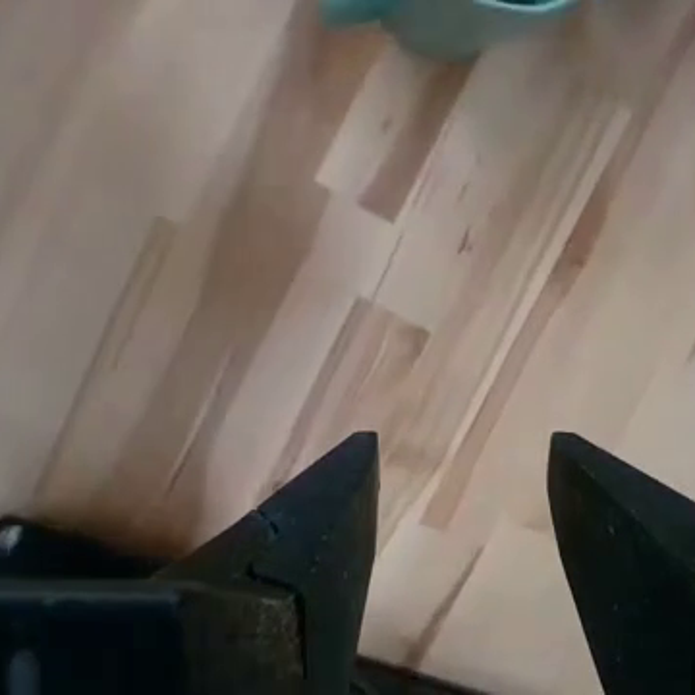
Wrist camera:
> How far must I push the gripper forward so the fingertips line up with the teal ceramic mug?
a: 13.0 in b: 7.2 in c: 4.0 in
b
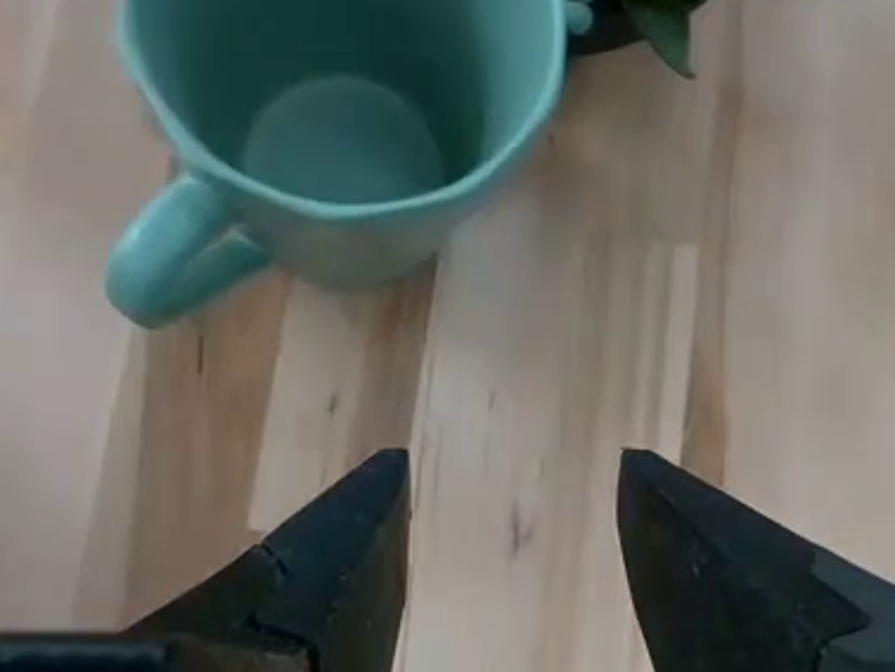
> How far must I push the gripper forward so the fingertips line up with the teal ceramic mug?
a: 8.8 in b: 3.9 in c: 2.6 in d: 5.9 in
d
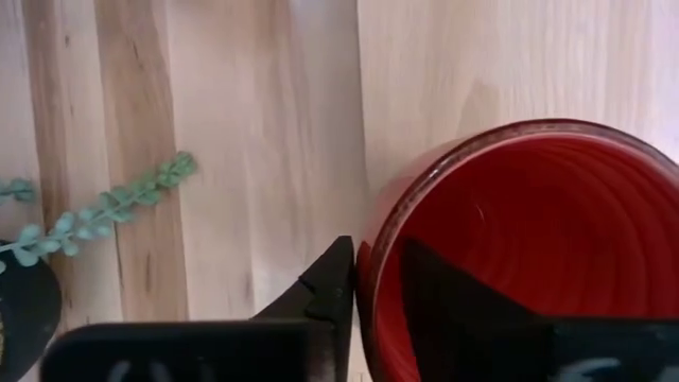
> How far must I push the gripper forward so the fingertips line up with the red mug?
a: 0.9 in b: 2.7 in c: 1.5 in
a
